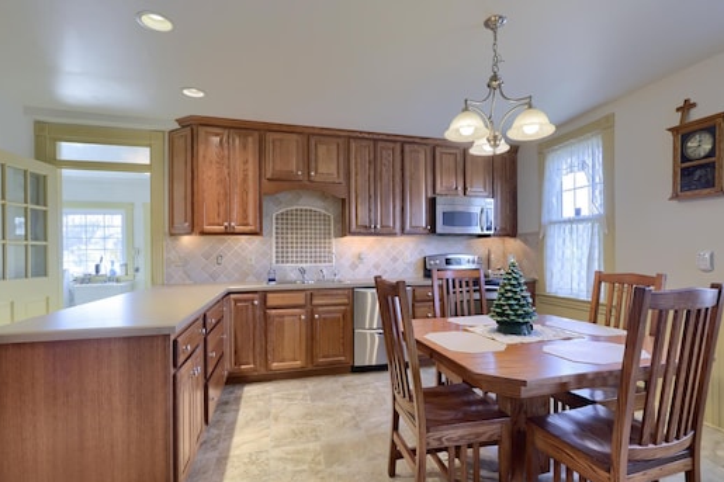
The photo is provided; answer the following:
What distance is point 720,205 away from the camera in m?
2.38

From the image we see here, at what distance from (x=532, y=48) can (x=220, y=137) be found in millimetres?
2716

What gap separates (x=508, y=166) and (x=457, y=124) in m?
2.76

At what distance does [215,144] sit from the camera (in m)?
3.67

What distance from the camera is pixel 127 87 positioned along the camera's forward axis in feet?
9.85

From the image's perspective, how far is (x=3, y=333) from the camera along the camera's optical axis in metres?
1.47

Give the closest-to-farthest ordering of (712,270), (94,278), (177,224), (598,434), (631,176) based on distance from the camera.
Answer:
(598,434)
(712,270)
(631,176)
(177,224)
(94,278)

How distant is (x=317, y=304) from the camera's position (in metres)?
3.58

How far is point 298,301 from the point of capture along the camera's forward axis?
354 centimetres

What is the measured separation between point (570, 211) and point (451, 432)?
2927 millimetres

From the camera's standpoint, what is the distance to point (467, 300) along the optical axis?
8.58ft

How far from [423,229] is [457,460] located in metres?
2.47

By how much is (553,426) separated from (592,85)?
8.42ft

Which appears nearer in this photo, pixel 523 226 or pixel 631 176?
pixel 631 176

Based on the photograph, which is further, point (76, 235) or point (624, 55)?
point (76, 235)

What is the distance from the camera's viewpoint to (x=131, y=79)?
2856 mm

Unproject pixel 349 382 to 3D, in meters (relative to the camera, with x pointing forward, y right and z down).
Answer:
(3.41, -0.10, 1.28)

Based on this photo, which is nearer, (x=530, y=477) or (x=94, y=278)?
(x=530, y=477)

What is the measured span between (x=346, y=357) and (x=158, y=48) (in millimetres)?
2794

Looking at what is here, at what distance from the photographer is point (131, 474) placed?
61.2 inches

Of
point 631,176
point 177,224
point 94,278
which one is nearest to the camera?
point 631,176

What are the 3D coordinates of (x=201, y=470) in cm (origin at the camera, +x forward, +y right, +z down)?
(205, -85, 123)

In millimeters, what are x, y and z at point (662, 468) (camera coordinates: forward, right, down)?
(1246, 1045, 791)
